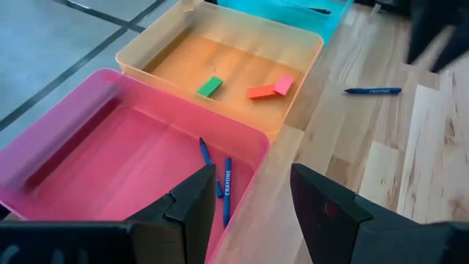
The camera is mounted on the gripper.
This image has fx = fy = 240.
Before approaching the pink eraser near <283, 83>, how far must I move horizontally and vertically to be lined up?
Right 6.3 centimeters / up 0.3 centimeters.
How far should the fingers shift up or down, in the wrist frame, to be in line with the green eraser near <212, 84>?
Up 0.1 centimeters.
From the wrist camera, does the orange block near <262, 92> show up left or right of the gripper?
Right.
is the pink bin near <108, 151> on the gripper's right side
No.
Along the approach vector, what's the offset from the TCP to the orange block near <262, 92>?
About 26.9 centimeters.
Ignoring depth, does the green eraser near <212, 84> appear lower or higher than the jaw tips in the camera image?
Higher.
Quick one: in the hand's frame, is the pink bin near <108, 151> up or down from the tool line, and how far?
Down 7.6 centimeters.
